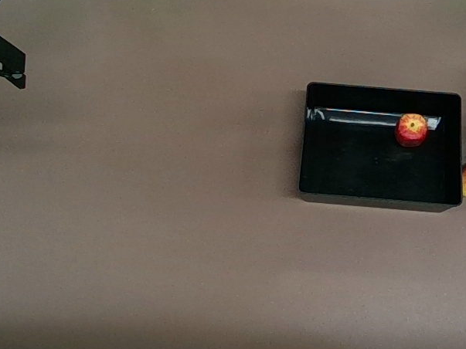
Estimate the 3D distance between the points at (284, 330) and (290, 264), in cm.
12.8
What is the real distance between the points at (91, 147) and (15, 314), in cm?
37.0
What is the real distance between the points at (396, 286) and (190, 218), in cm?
45.2
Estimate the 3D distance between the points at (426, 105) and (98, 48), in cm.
77.8
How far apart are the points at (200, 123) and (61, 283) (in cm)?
43.9
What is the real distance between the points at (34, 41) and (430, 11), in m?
0.96
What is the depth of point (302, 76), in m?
1.18
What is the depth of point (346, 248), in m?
1.05
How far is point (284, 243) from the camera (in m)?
1.05
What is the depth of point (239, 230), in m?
1.06
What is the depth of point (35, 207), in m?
1.07
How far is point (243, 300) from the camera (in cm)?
101.4
